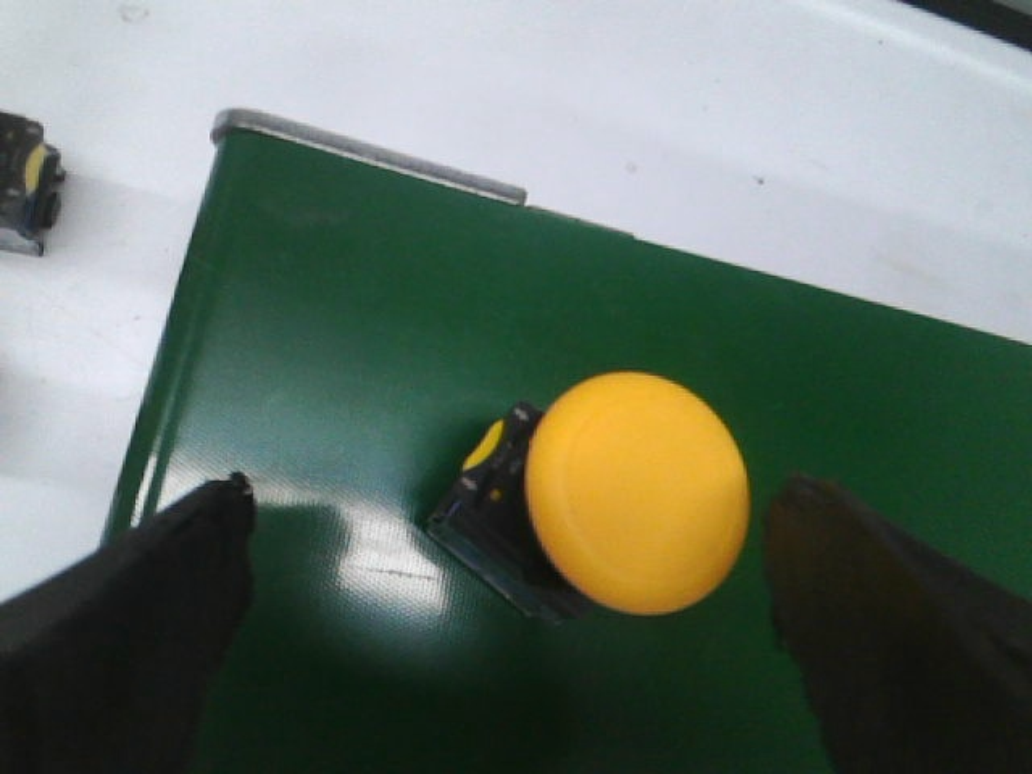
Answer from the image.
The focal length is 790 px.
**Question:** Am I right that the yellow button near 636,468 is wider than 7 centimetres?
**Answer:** Nope

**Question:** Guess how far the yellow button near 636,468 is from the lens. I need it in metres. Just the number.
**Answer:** 0.126

